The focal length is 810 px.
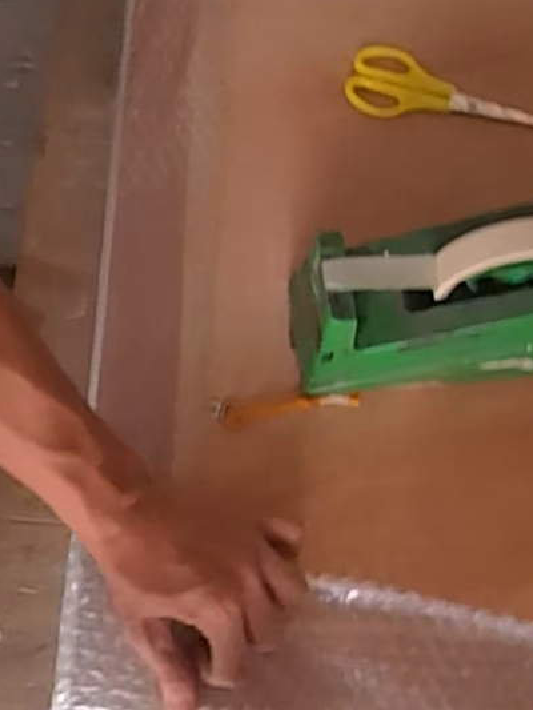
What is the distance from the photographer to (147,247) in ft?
1.85

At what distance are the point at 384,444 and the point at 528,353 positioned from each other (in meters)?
0.10

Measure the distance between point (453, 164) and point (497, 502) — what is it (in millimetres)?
232

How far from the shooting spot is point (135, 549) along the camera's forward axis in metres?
0.42

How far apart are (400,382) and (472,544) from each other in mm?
102

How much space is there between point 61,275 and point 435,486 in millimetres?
295

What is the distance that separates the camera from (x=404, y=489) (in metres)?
0.50

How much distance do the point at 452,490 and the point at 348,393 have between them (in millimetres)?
84

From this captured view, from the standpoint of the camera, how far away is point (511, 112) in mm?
597

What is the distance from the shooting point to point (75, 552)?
474 millimetres

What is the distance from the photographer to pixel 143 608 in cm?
41.5

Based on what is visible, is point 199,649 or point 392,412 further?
point 392,412

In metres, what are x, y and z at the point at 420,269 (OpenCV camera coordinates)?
(0.081, -0.046, 0.444)

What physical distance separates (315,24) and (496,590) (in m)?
0.41

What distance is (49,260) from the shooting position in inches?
23.09

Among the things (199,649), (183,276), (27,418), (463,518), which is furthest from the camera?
(183,276)

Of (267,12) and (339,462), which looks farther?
(267,12)

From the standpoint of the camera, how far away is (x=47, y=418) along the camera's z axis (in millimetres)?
372

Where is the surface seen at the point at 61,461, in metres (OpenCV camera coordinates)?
(-0.099, 0.051, 0.384)

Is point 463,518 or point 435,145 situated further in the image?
point 435,145

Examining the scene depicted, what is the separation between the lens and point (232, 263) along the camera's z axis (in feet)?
1.81

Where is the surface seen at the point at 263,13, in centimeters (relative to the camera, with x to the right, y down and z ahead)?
(-0.3, -25.8, 60.7)

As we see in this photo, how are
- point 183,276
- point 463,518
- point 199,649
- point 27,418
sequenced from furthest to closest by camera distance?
point 183,276 → point 463,518 → point 199,649 → point 27,418
